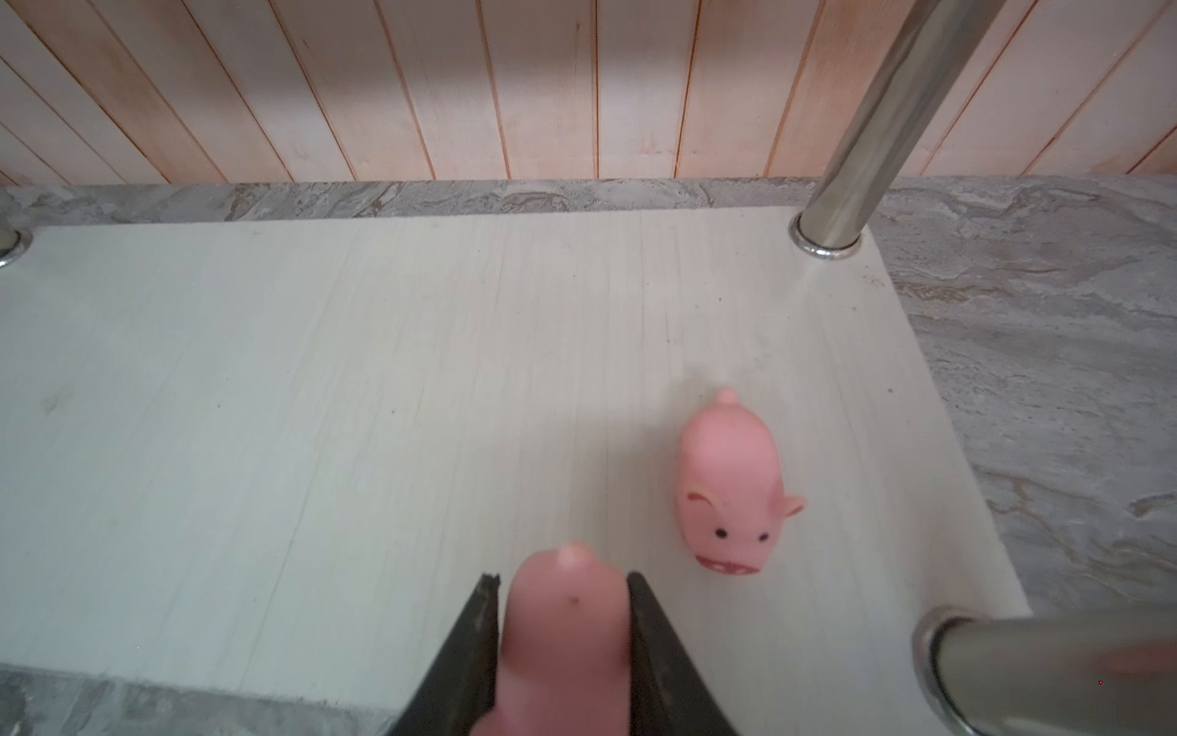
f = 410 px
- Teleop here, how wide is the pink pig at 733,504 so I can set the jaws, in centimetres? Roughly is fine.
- About 3 centimetres
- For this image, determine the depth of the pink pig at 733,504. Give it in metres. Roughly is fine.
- About 0.12 metres
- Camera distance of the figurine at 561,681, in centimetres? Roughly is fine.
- About 7 centimetres
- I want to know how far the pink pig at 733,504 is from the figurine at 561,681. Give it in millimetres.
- About 68 millimetres
